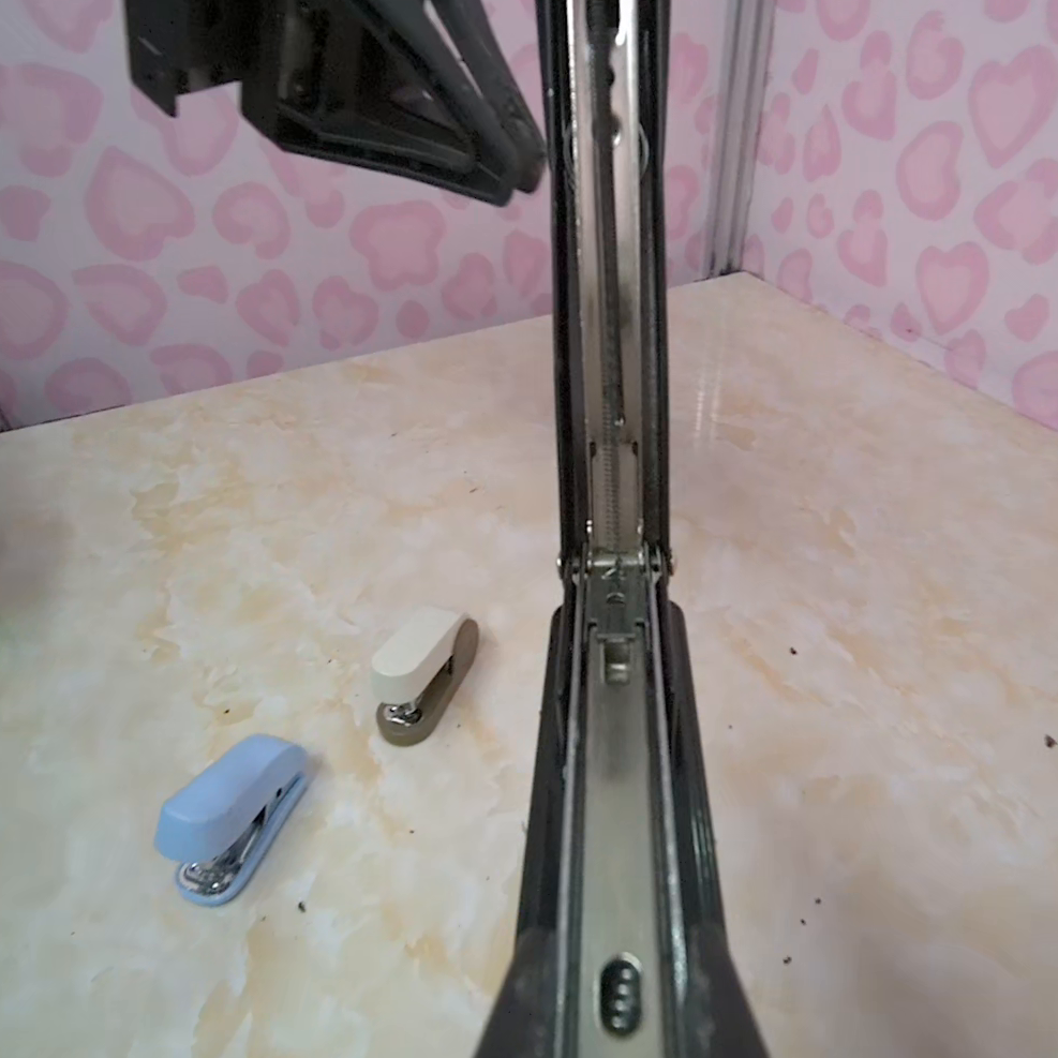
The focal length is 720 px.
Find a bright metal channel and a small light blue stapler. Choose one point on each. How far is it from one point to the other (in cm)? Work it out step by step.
Bright metal channel: pixel (623, 989), depth ≈ 8.1 cm
Small light blue stapler: pixel (223, 819), depth ≈ 26.7 cm
Difference across the image ≈ 15.3 cm
Depth difference = 26.7 - 8.1 = 18.6 cm
Total distance = √(difference across the image² + depth difference²) = √(15.3² + 18.6²) = 24.1 cm
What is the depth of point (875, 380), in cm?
62.2
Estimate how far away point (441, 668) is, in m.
0.34
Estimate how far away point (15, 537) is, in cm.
43.9
